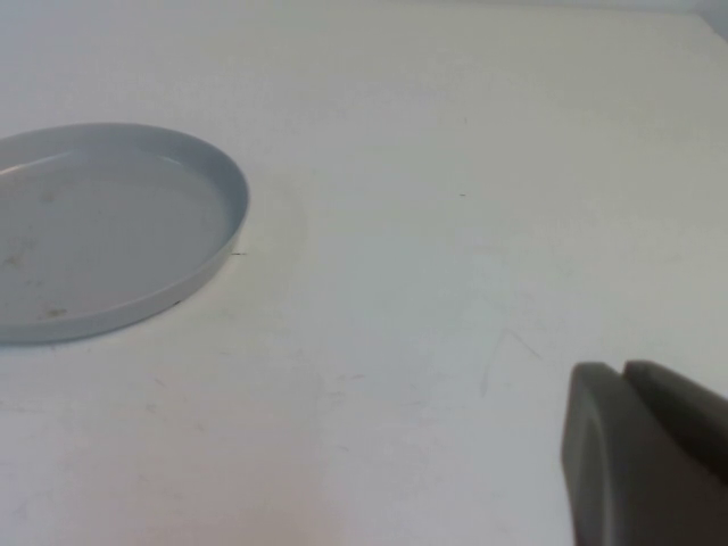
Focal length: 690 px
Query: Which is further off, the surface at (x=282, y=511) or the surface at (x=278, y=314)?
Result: surface at (x=278, y=314)
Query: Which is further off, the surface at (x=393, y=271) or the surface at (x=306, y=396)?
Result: surface at (x=393, y=271)
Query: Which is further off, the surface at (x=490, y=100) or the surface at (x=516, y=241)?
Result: surface at (x=490, y=100)
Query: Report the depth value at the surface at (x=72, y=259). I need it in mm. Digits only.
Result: 357
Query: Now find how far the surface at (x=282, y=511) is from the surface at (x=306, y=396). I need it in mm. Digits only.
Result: 55
